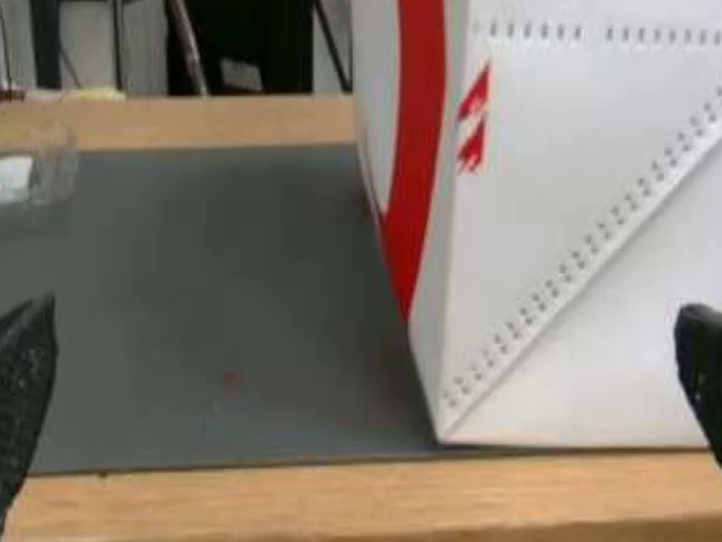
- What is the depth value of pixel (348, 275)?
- about 0.36m
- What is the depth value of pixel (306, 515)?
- about 0.21m
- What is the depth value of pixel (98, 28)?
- about 1.82m
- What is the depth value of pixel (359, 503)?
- about 0.21m
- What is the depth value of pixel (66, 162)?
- about 0.53m
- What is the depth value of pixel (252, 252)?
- about 0.39m
